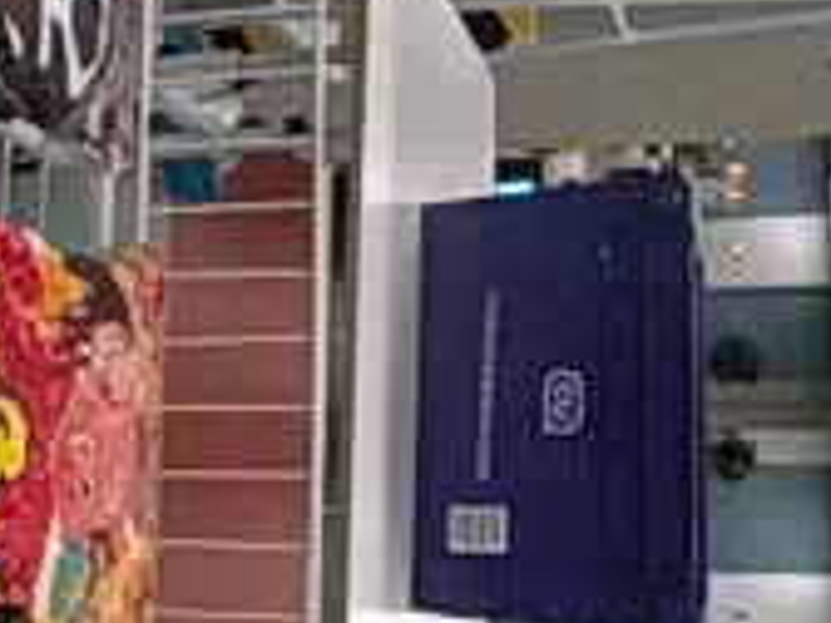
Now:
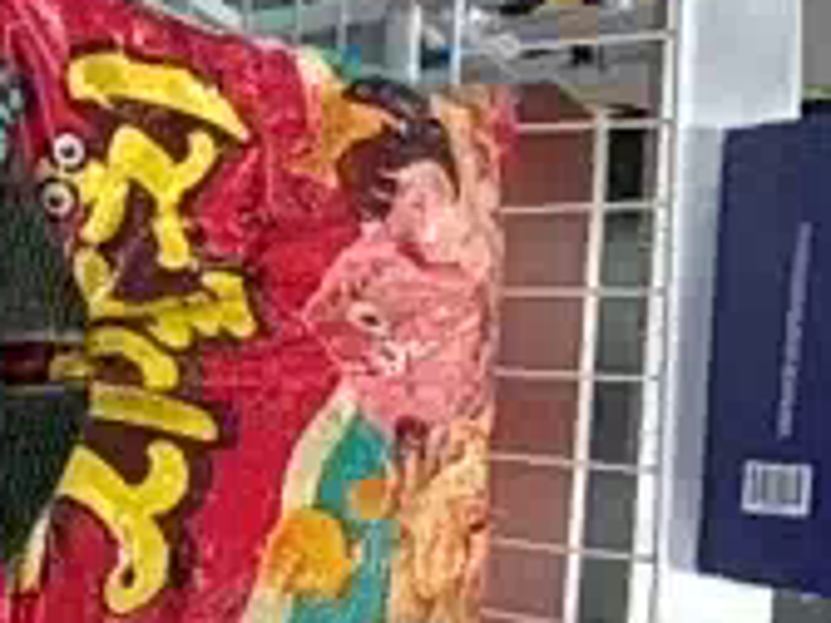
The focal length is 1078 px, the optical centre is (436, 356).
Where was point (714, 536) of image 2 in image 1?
[425, 576]
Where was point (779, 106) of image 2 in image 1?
[472, 180]
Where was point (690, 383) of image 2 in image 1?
[401, 437]
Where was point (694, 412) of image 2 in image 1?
[406, 465]
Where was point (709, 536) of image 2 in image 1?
[421, 577]
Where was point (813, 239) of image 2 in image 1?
[500, 305]
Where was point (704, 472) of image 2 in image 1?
[415, 518]
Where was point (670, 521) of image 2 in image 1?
[386, 566]
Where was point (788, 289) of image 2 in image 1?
[482, 350]
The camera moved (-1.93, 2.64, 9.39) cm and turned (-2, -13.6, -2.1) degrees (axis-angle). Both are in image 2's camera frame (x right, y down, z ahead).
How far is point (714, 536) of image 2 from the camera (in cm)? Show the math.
In image 1: (425, 576)
Lens distortion: small
Corrected for the turn = (425, 576) rotated by (2, 13.6, 2.1) degrees = (677, 546)
Parallax in x = 677 - 714 = -37 px
Pixels from centre = 677 - 436 = 241 px
Depth = (focal length * move right - pixels from centre * move ahead) / parallax = (1078 * (-1.93) - 241 * 9.39) / (-37) = (-2080.54 - 2262.99) / (-37) = -4343.53 / (-37) = 117.4 cm
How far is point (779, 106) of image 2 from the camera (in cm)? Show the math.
In image 1: (472, 180)
Lens distortion: small
Corrected for the turn = (472, 180) rotated by (2, 13.6, 2.1) degrees = (744, 140)
Parallax in x = 744 - 779 = -35 px
Pixels from centre = 744 - 436 = 308 px
Depth = (focal length * move right - pixels from centre * move ahead) / parallax = (1078 * (-1.93) - 308 * 9.39) / (-35) = (-2080.54 - 2892.12) / (-35) = -4972.66 / (-35) = 142.1 cm
